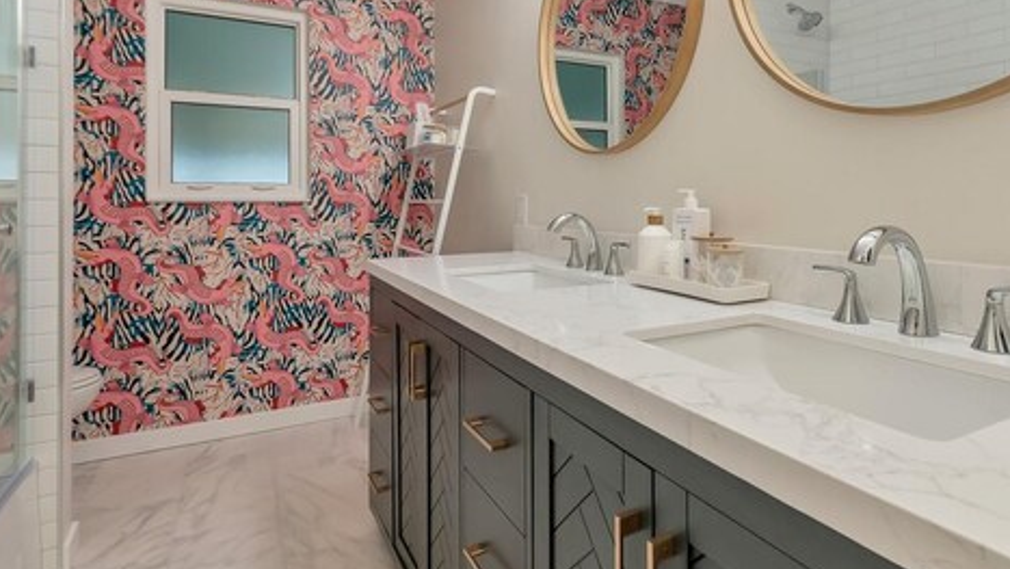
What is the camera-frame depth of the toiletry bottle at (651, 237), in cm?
139.4
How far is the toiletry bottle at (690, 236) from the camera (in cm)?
131.9
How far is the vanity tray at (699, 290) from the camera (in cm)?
117.8
